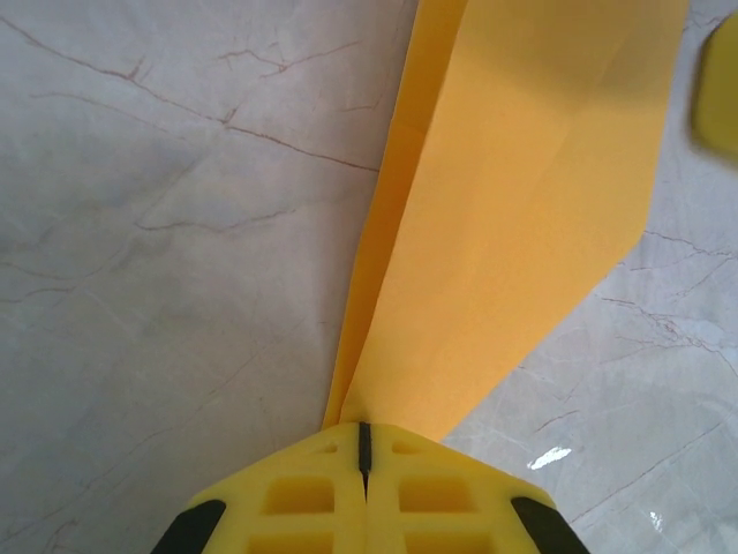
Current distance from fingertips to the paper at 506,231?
5.8 cm

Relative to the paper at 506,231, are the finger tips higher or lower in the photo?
lower

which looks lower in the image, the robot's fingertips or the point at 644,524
the point at 644,524

